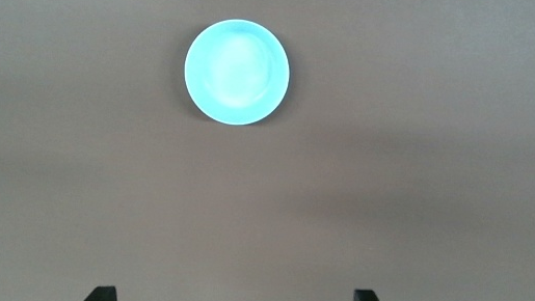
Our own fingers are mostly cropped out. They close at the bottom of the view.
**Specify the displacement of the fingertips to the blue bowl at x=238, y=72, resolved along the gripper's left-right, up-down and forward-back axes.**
20 millimetres left, 119 millimetres up and 353 millimetres forward

